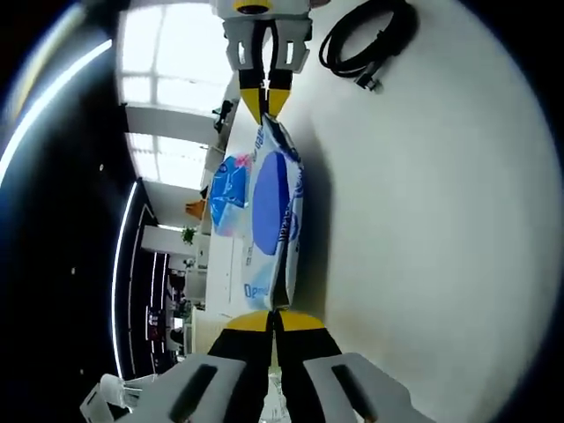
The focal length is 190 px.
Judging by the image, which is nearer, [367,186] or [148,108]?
[367,186]

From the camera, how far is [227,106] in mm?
2011

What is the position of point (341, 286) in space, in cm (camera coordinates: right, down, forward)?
(4.2, 4.2, 11.2)

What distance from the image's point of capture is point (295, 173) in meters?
0.14

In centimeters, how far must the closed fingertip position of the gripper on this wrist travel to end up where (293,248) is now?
3.5

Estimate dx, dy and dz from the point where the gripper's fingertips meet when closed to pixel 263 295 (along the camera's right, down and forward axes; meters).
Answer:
(-0.010, 0.009, 0.020)

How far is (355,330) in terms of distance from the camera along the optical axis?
0.09 m

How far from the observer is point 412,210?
0.07 m

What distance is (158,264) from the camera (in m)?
4.41

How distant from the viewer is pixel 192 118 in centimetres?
240.9

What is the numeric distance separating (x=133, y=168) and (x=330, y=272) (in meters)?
5.02

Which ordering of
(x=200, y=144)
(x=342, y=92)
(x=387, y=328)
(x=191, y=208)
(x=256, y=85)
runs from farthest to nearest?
(x=191, y=208) → (x=200, y=144) → (x=256, y=85) → (x=342, y=92) → (x=387, y=328)

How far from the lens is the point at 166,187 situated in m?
4.10

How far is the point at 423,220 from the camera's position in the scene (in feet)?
0.23

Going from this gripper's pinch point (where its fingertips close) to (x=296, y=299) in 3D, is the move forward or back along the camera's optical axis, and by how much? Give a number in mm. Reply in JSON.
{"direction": "forward", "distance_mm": 32}

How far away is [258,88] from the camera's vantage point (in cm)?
16.1

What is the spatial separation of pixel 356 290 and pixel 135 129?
391.5 centimetres

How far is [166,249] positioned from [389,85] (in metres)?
5.31

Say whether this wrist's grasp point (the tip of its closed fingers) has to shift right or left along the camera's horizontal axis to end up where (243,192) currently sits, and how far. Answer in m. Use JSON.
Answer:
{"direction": "left", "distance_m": 0.052}

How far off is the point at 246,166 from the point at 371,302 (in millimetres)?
290

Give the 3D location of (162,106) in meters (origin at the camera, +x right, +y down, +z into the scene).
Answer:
(-1.831, -1.855, 2.086)

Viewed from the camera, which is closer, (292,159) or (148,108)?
(292,159)

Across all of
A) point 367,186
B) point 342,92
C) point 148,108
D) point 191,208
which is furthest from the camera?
point 191,208

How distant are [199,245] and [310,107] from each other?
322.7cm

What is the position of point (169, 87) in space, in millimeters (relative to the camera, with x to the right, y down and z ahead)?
(-1568, -1960, 1802)

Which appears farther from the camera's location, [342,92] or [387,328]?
[342,92]

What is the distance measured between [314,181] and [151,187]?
5.23m
